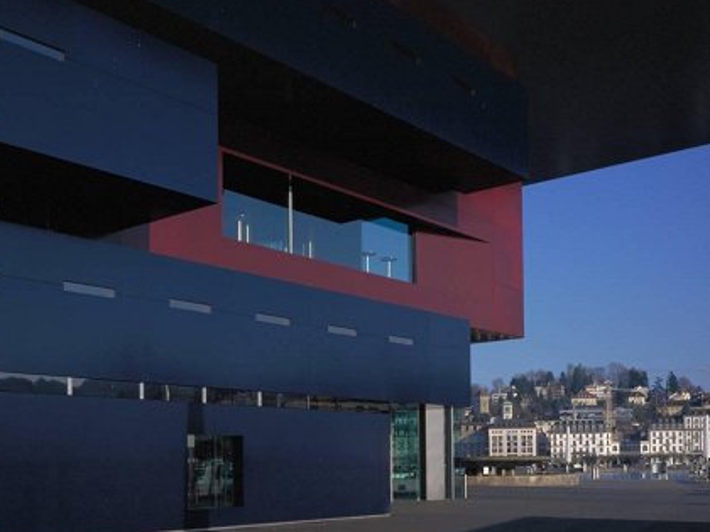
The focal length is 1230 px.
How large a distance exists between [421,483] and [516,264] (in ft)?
26.5

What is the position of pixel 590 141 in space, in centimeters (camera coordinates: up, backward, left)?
(482, -4717, -909)

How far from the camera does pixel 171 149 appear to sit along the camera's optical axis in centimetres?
2250

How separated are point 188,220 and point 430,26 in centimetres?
913

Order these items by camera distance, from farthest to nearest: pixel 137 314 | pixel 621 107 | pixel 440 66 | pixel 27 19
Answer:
pixel 621 107, pixel 440 66, pixel 137 314, pixel 27 19

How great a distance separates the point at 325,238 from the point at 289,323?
12.6 ft

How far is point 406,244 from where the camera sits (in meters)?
35.5

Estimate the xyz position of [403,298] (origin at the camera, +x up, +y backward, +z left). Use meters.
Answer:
(-0.91, -35.03, -1.37)

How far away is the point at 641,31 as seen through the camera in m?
35.2

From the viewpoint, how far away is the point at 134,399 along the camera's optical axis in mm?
23131

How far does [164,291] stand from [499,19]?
15.0 metres

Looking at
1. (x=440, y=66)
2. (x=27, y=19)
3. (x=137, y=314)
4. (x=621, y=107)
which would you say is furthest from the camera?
(x=621, y=107)

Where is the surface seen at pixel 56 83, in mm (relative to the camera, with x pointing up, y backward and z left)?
(3013, -20168, 4923)

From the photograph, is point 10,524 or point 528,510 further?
point 528,510

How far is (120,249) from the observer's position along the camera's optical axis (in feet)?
75.4

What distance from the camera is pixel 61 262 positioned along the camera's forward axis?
2156 cm

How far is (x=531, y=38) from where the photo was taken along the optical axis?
36215 millimetres

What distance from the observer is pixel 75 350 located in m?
21.8

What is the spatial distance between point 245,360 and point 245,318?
36.1 inches

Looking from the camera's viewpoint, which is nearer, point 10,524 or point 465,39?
point 10,524

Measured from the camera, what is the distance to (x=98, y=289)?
22.5 m

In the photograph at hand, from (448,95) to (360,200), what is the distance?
4.04 m

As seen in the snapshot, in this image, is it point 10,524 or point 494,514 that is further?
point 494,514
